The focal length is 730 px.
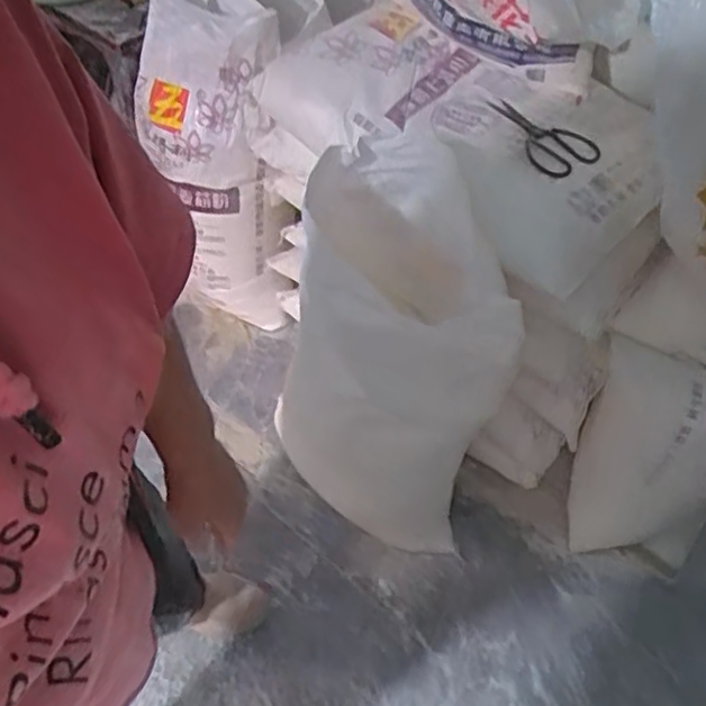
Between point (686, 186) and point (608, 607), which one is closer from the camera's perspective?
point (686, 186)

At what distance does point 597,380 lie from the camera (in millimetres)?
1276

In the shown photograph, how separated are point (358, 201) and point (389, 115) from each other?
0.199m

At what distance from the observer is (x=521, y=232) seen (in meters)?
1.097

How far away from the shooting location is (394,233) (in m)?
1.117

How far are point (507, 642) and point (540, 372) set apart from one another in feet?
1.688

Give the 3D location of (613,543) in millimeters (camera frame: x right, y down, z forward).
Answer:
(515, 377, 1442)

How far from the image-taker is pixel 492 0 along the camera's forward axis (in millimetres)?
1067

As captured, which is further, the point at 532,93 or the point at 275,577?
the point at 275,577

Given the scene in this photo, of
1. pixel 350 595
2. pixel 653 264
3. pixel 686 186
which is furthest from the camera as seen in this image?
pixel 350 595

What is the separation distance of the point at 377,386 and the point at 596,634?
724mm

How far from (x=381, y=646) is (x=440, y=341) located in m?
0.672

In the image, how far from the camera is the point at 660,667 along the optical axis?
1.353 metres

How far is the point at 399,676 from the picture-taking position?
1310 mm

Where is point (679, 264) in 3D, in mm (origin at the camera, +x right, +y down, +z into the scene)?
(515, -139, 1149)

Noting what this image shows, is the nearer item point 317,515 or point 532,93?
point 532,93

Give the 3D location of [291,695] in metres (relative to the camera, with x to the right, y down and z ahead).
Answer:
(-0.107, 0.601, 1.279)

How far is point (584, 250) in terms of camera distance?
104.9cm

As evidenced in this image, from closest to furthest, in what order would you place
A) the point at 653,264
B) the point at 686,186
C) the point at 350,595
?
the point at 686,186 < the point at 653,264 < the point at 350,595

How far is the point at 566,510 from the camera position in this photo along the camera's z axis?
1.441 meters

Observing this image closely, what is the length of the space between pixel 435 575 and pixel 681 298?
680mm

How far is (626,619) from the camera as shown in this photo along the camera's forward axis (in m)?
1.405

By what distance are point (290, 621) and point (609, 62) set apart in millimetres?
1143
